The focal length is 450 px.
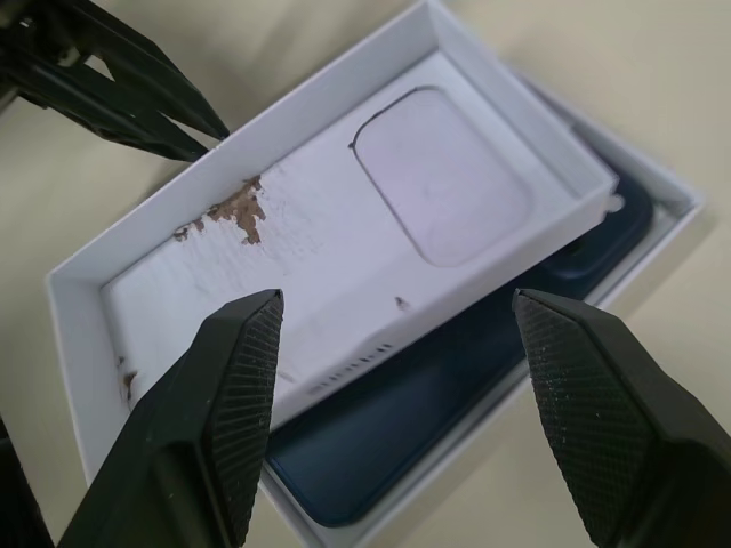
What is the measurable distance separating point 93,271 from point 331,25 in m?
0.165

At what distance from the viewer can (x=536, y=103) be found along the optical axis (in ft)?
0.479

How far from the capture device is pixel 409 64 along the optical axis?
185mm

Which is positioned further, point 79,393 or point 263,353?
point 79,393

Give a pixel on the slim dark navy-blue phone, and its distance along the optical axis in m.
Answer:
[423,428], 0.151 m

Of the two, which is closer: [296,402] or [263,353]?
[263,353]

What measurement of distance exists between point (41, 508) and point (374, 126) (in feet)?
0.764

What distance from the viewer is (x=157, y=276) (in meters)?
0.197

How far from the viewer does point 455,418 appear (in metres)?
0.149

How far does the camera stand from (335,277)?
0.169 m

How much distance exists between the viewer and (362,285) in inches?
6.47

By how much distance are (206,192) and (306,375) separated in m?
0.089

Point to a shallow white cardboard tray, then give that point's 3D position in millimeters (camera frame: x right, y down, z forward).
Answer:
(674, 223), at (107, -17, 151)

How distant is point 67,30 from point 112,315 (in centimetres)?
11.4

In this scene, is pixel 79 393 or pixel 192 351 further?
pixel 79 393

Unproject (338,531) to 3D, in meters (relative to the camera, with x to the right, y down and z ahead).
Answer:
(-0.007, 0.088, 0.153)

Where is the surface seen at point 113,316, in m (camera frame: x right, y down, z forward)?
(-0.110, 0.019, 0.201)

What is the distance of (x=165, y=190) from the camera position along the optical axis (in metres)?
0.177

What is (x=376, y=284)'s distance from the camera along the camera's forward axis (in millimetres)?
163
